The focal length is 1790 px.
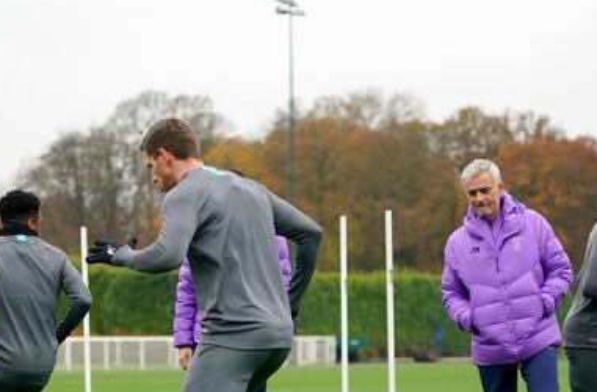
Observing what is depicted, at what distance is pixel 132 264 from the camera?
798 centimetres

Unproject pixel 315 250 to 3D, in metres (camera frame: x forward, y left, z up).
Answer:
(8.86, -0.09, -0.27)

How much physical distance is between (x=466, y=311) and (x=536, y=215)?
85cm

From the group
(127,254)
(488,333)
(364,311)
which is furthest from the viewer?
(364,311)

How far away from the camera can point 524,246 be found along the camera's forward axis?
38.5 ft

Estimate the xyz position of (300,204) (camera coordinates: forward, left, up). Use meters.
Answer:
(77.01, -0.07, -0.37)

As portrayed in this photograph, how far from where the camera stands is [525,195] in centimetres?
7730

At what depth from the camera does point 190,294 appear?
12.4 metres

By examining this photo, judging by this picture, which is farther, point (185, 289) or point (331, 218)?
point (331, 218)

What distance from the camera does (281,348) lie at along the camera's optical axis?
28.2 ft

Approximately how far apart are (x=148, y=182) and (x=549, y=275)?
58531 mm

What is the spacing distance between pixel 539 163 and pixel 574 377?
66435 mm

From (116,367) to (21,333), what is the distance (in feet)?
146

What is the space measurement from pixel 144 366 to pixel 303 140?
24.7 m

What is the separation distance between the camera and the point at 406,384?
4019 cm

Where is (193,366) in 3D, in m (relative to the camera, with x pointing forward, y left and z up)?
(8.59, 0.51, -0.82)

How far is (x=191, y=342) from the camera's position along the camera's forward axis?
12434mm

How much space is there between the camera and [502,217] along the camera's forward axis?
11805 millimetres

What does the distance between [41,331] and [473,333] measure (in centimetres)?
304

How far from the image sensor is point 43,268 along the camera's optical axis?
10213 mm

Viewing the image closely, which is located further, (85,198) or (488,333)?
(85,198)

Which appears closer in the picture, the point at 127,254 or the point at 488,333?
the point at 127,254

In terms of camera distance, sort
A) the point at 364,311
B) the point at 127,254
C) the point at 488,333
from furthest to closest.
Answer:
the point at 364,311 > the point at 488,333 > the point at 127,254
